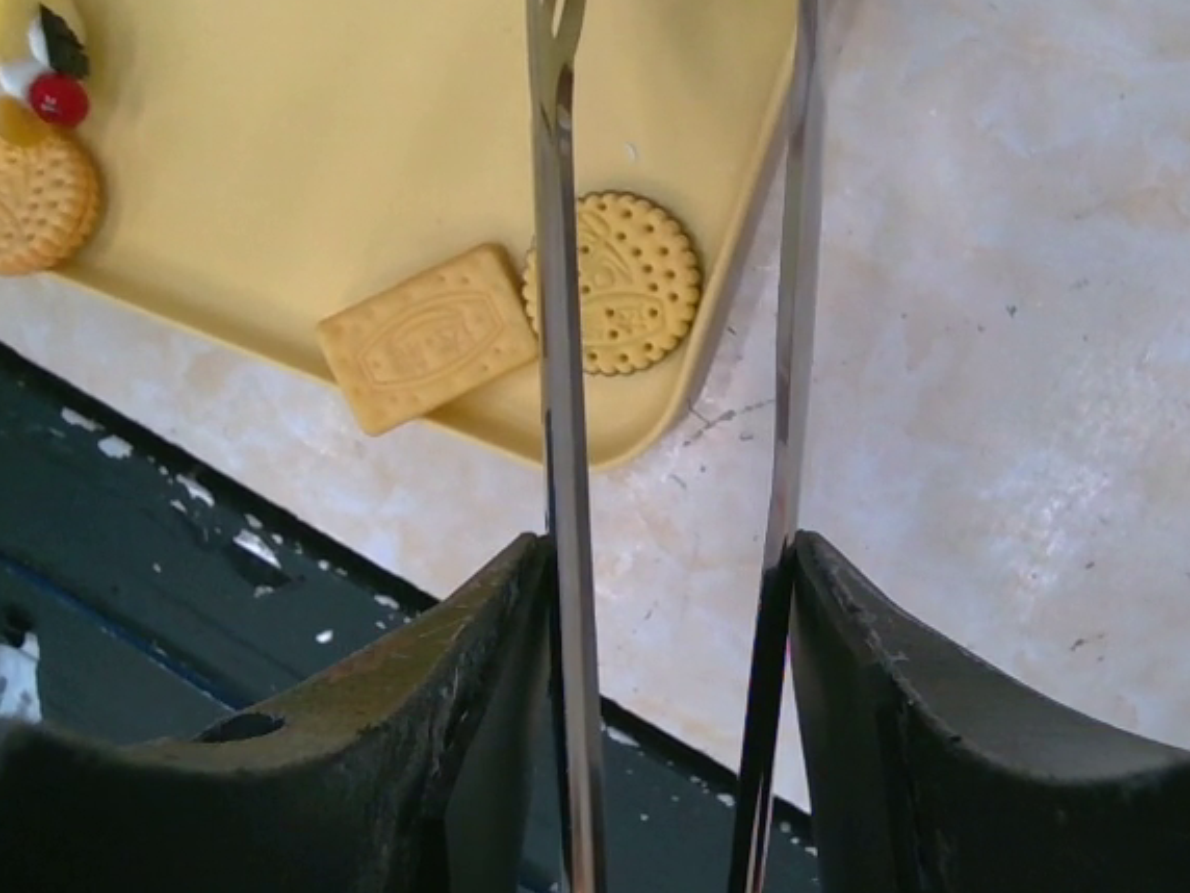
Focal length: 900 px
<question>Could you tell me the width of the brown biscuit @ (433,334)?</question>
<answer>35 millimetres</answer>
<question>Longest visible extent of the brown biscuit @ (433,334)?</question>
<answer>55 millimetres.</answer>
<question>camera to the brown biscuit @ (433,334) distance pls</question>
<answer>250 millimetres.</answer>
